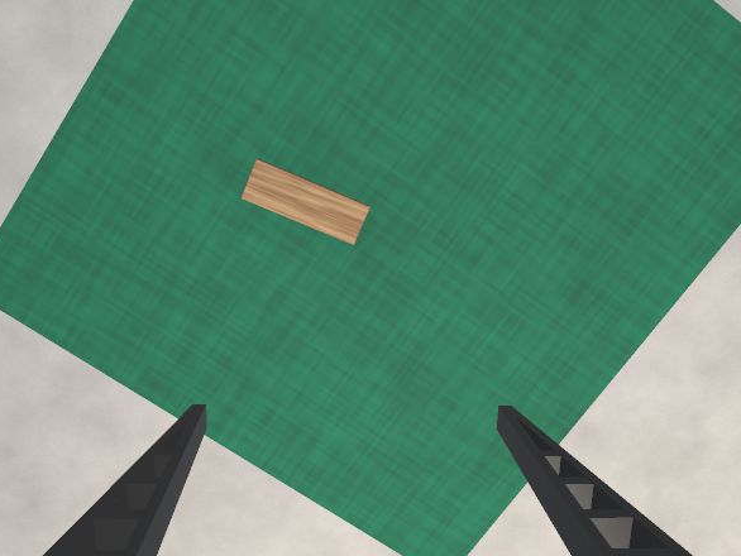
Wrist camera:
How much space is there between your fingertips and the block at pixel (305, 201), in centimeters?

Around 17.8 centimeters.

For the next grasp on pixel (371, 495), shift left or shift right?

Right.

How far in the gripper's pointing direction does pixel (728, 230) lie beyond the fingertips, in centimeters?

Around 18.0 centimeters.

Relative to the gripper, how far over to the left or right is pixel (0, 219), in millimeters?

205 millimeters left.

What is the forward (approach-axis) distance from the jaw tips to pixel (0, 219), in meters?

Around 0.187 meters.

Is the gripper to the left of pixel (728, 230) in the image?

Yes.

